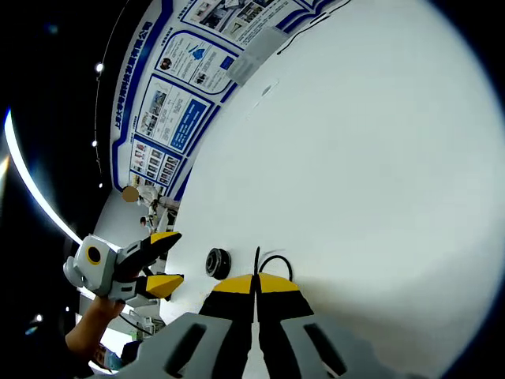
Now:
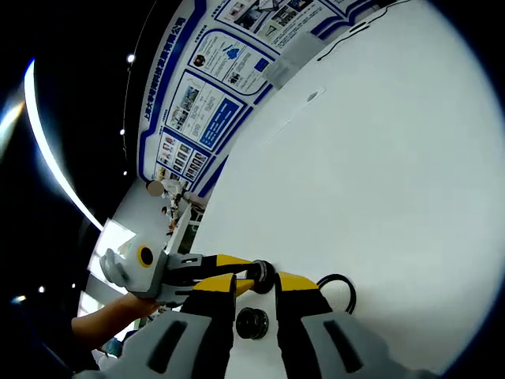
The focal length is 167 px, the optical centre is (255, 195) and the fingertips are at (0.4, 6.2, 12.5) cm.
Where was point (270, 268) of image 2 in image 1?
[224, 255]
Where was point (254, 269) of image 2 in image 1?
[212, 257]
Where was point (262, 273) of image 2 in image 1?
[217, 259]
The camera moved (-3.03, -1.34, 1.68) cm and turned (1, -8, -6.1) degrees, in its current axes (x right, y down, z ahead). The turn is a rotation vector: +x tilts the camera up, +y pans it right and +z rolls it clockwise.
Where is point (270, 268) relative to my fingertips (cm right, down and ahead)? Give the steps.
Same point in image 1: (224, 255)
Lens distortion: too large to triangulate
Depth ≈ 18.6 cm
Right of the camera ≈ 1.7 cm
Down from the camera ≈ 8.8 cm
Offset = (right, down, depth) - fingertips = (1.7, 8.8, 18.6) - (0.4, 6.2, 12.5) = (1.3, 2.6, 6.1) cm
Between the fingers? no
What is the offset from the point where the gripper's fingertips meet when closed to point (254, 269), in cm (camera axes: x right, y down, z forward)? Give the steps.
Same point in image 1: (212, 257)
Lens distortion: too large to triangulate
Depth ≈ 19.3 cm
Right of the camera ≈ -0.2 cm
Down from the camera ≈ 9.2 cm
Offset = (right, down, depth) - fingertips = (-0.2, 9.2, 19.3) - (0.4, 6.2, 12.5) = (-0.6, 3.0, 6.8) cm
Between the fingers? no
